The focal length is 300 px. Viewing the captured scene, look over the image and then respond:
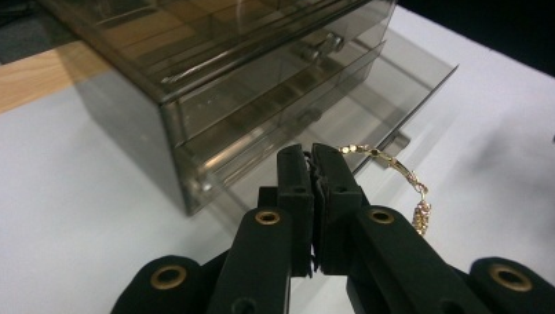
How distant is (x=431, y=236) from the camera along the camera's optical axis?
0.22 meters

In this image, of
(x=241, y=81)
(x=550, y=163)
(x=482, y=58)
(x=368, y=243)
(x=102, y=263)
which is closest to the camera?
(x=368, y=243)

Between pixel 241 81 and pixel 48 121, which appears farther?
pixel 48 121

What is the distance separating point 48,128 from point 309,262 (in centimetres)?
25.4

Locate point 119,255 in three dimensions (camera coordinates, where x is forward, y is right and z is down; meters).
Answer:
(0.186, -0.099, 0.062)

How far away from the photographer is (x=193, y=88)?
5.28 inches

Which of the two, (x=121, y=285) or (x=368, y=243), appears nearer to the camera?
(x=368, y=243)

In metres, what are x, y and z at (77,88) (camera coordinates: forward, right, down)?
(0.221, -0.148, -0.051)

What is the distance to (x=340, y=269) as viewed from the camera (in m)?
0.08

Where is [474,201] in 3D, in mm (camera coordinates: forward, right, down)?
(242, 161, 37)

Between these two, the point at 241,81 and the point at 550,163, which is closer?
the point at 241,81

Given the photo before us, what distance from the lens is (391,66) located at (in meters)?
0.29

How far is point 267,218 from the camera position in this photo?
7.5cm

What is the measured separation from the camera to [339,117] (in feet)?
0.93

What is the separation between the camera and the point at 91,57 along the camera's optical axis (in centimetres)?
15.3

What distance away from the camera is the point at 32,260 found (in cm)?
17.8

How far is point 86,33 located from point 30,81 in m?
0.21

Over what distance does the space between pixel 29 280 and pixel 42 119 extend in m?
0.13

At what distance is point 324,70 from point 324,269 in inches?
6.82

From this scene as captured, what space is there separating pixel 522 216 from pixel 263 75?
237mm

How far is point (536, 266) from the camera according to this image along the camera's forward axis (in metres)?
0.21

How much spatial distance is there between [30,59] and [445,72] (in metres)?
0.41

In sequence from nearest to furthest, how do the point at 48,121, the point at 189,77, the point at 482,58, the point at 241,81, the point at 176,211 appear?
the point at 189,77 → the point at 241,81 → the point at 176,211 → the point at 48,121 → the point at 482,58
